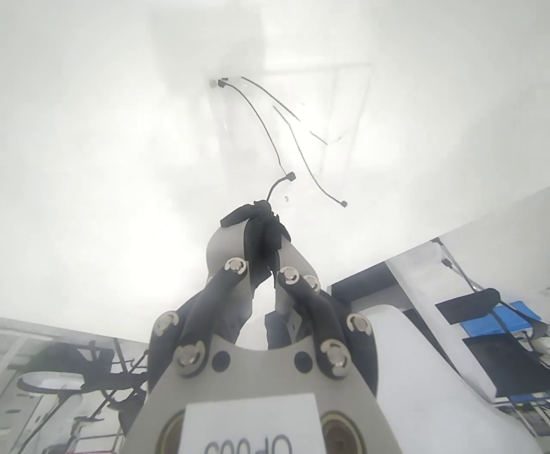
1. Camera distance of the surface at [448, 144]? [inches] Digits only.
7.3
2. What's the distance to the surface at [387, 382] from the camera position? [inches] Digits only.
11.3
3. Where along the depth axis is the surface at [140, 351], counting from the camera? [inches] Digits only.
94.9
